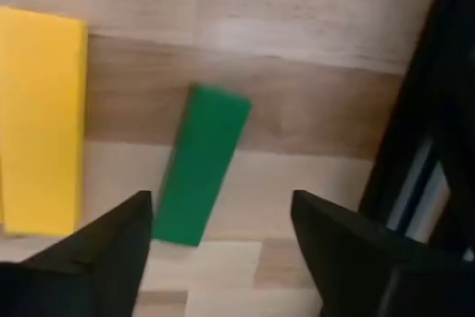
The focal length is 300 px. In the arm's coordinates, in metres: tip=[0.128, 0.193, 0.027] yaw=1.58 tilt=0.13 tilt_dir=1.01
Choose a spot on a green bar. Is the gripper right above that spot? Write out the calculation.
Green bar: pixel (202, 164)
Where the gripper would land: (214, 165)
Offset right in the picture ≈ -0.006 m
Offset up in the picture ≈ 0.001 m
Picture right, in the arm's axes = (cos(yaw), sin(yaw)) = (cos(1.58), sin(1.58)) = (-0.009, 1.000)
Picture up, in the arm's axes = (-sin(yaw), cos(yaw)) = (-1.000, -0.009)
Move = offset right × picture right + offset up × picture up = -0.006 × (-0.009, 1.000) + 0.001 × (-1.000, -0.009) = (-0.001, -0.006) m
Target = tip + move = (0.128, 0.193) + (-0.001, -0.006) = (0.127, 0.187) m
Distance to move = √((-0.001)² + (-0.006)²) = 0.006 m
Lined up (within 0.02 m)? 0.006 < 0.02, so yes
